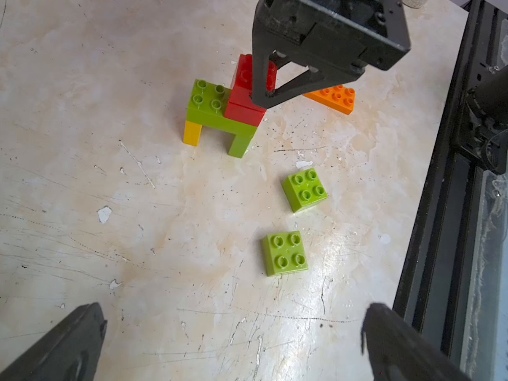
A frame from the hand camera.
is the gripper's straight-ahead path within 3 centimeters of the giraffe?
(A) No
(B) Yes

(B)

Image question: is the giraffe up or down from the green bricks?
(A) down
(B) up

(B)

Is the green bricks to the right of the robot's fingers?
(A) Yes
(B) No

(A)

